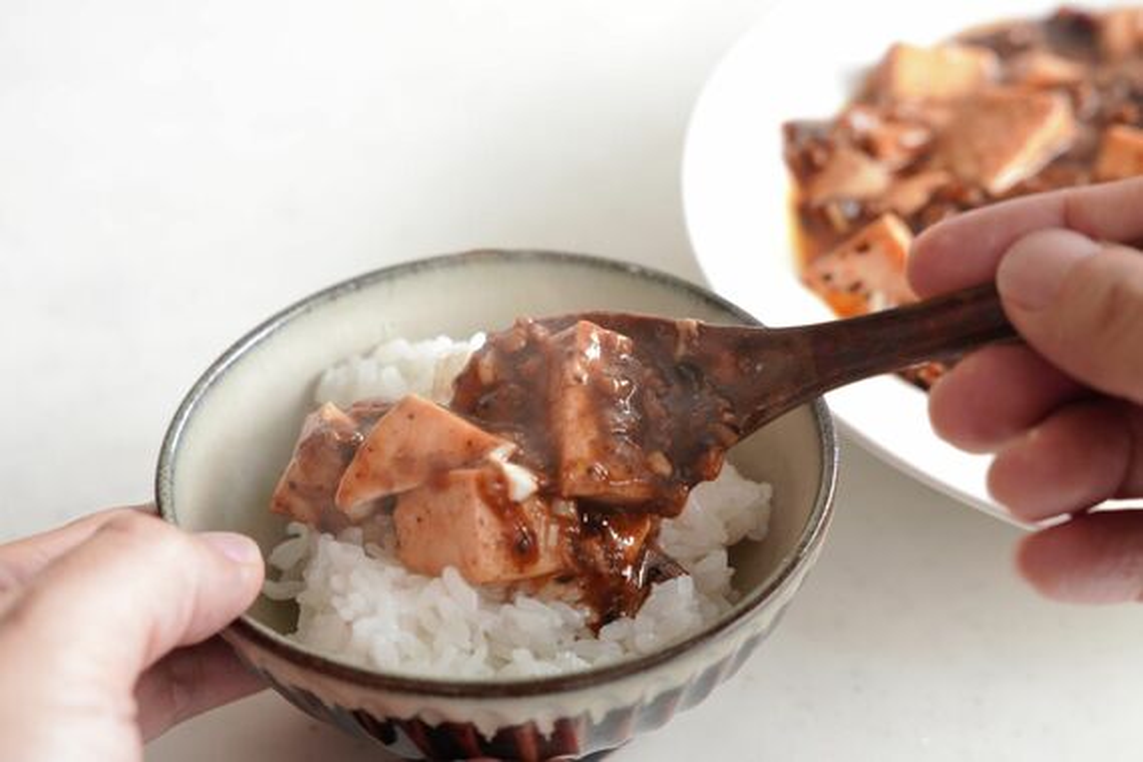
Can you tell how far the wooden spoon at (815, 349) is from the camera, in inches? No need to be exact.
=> ~15 inches.
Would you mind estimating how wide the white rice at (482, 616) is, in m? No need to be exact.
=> ~0.08 metres.
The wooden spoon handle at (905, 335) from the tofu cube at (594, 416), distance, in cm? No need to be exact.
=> ~6 centimetres.
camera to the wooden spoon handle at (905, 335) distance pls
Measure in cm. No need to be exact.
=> ~38 centimetres.
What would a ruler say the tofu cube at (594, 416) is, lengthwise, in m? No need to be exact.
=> ~0.03 metres.
